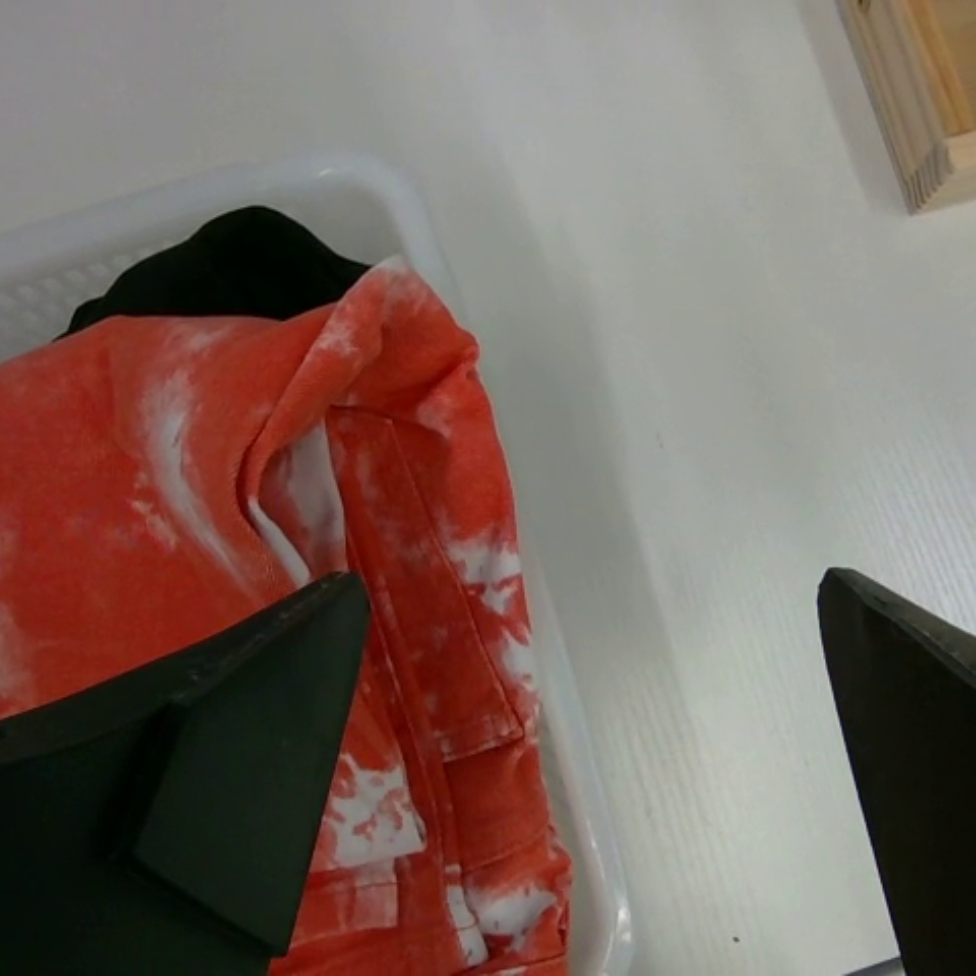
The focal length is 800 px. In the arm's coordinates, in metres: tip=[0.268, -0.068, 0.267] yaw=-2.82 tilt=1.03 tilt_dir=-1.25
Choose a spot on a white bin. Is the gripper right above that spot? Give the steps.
White bin: at (1, 293)
Spot straight below the gripper: (600, 606)
Offset right in the image ≈ -0.242 m
Offset up in the image ≈ 0.126 m
Image right, in the arm's axes = (cos(yaw), sin(yaw)) = (cos(-2.82), sin(-2.82)) = (-0.949, -0.316)
Image up, in the arm's axes = (-sin(yaw), cos(yaw)) = (0.316, -0.949)
Move = offset right × image right + offset up × image up = -0.242 × (-0.949, -0.316) + 0.126 × (0.316, -0.949) = (0.269, -0.043) m
Goal = tip + move = (0.268, -0.068) + (0.269, -0.043) = (0.537, -0.111) m
Distance to move = √(0.269² + (-0.043)²) = 0.272 m
Lined up (within 0.02 m)? 0.272 ≥ 0.02, so no
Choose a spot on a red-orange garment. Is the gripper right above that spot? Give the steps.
Red-orange garment: at (362, 421)
Spot straight below the gripper: (600, 606)
Offset right in the image ≈ -0.086 m
Offset up in the image ≈ 0.067 m
Image right, in the arm's axes = (cos(yaw), sin(yaw)) = (cos(-2.82), sin(-2.82)) = (-0.949, -0.316)
Image up, in the arm's axes = (-sin(yaw), cos(yaw)) = (0.316, -0.949)
Move = offset right × image right + offset up × image up = -0.086 × (-0.949, -0.316) + 0.067 × (0.316, -0.949) = (0.103, -0.036) m
Goal = tip + move = (0.268, -0.068) + (0.103, -0.036) = (0.371, -0.104) m
Distance to move = √(0.103² + (-0.036)²) = 0.109 m
Lined up (within 0.02 m)? 0.109 ≥ 0.02, so no
